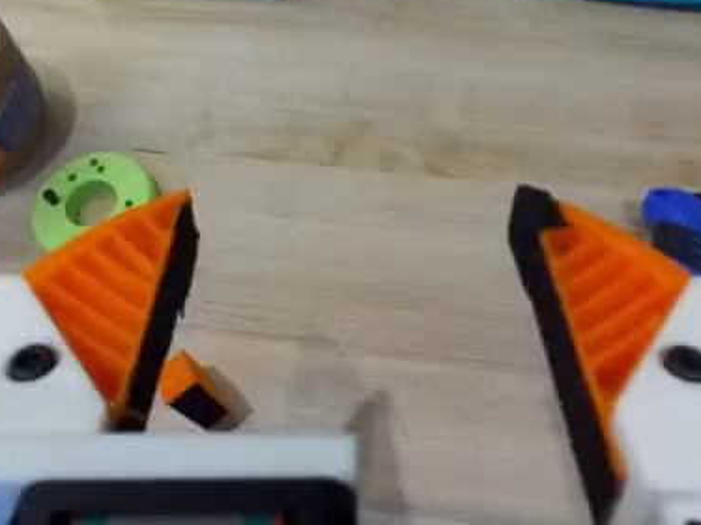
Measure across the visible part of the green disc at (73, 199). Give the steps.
Physical size ~ 8.5 cm
Opposite edges: (31, 221), (140, 166)
Size in pixels = sqrt((140 - 31)**2 + (221 - 166)**2) = 122 px
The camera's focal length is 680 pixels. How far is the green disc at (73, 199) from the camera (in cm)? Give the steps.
Depth = focal length * physical size / size in pixels = 680 * 8.5 / 122 = 47.4 cm
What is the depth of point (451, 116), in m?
0.526
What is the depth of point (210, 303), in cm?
46.8
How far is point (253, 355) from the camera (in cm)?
44.8
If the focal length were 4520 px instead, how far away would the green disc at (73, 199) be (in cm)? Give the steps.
Depth = focal length * physical size / size in pixels = 4520 * 8.5 / 122 = 314.9 cm
